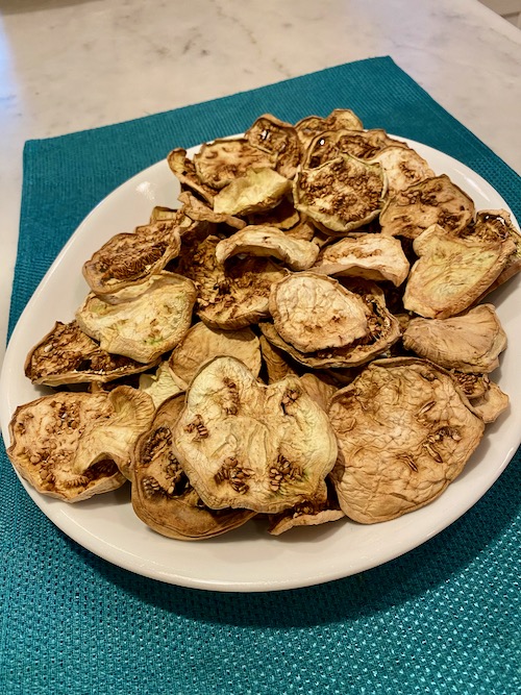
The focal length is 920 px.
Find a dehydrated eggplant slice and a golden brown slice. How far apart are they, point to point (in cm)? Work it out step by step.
Dehydrated eggplant slice: pixel (253, 441), depth ≈ 42.7 cm
Golden brown slice: pixel (400, 439), depth ≈ 43.3 cm
Difference across the image ≈ 6.9 cm
Depth difference = 43.3 - 42.7 = 0.6 cm
Distance = sqrt(difference across the image^2 + depth difference^2) = sqrt(6.9^2 + 0.6^2) = 6.9 cm
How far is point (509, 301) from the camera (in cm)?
48.1
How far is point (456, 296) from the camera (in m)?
0.47
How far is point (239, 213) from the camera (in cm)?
51.7
